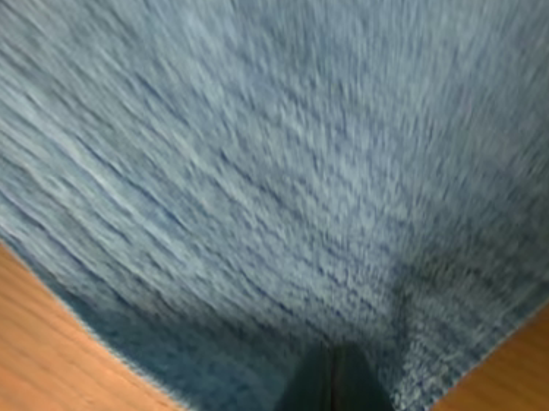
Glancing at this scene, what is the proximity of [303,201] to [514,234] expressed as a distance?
0.050 meters

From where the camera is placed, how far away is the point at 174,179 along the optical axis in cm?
12.3

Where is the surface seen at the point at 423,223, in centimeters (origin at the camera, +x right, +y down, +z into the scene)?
(3.5, 0.4, 10.8)

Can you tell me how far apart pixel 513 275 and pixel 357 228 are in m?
0.038

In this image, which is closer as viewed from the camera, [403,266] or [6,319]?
[403,266]

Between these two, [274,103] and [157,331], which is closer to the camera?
[274,103]

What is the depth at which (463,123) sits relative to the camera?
10.0 centimetres

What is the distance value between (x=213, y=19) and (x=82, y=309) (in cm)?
8.9

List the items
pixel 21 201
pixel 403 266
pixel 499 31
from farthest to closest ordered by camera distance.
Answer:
pixel 21 201, pixel 403 266, pixel 499 31

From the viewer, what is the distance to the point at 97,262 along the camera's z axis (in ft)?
0.446

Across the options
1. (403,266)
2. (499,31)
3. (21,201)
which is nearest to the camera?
(499,31)

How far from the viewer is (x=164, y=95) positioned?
11.8 centimetres

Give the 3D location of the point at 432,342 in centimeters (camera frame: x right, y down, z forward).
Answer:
(4.0, 3.5, 11.6)

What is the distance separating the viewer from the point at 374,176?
109 millimetres

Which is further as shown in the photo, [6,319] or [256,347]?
[6,319]

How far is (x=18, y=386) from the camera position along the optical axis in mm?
162

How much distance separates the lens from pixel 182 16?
11.1 centimetres

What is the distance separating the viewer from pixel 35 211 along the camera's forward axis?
13.7cm

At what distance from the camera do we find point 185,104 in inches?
4.60

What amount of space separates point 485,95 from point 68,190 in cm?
10.7

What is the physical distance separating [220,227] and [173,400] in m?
0.059

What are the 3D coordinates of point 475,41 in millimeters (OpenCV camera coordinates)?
(42, -34, 94)

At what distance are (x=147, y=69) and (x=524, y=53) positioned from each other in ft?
0.279
